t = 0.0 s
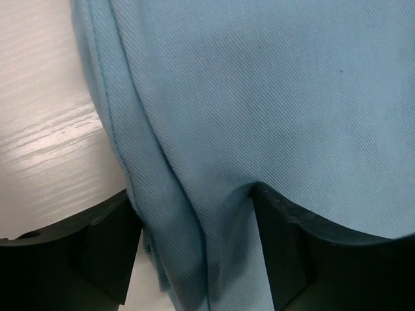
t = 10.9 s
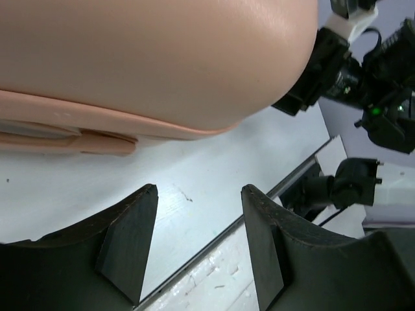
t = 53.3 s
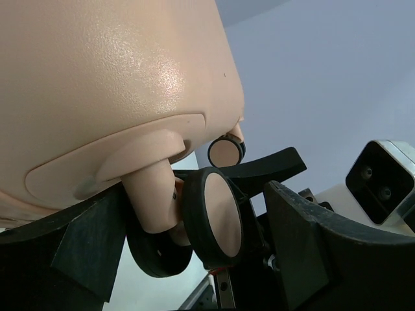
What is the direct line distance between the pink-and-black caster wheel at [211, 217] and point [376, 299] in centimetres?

7 cm.

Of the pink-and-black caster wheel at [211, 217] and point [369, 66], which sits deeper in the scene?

Point [369, 66].

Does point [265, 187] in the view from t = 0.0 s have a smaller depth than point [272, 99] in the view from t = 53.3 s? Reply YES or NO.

YES.

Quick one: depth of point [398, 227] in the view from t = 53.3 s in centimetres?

14 cm.

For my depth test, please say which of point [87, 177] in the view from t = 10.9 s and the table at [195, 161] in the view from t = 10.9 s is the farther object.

The table at [195, 161] in the view from t = 10.9 s.

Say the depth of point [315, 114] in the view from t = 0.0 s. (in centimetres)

15 cm.

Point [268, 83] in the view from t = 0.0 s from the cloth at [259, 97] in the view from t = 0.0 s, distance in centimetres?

1 cm.

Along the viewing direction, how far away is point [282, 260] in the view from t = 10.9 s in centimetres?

7 cm.

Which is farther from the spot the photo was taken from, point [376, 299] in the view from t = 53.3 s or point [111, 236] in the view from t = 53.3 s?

Point [111, 236] in the view from t = 53.3 s.

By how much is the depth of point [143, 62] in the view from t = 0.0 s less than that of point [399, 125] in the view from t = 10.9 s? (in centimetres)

22 cm.

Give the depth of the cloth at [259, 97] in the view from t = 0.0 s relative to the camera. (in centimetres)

14 cm.

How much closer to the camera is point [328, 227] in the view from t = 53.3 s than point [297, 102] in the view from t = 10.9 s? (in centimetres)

25 cm.

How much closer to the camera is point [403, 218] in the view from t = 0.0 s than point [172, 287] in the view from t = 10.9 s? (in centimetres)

14 cm.

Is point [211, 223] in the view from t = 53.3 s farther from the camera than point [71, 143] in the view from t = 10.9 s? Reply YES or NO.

NO.

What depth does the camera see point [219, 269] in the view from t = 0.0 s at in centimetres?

14 cm.

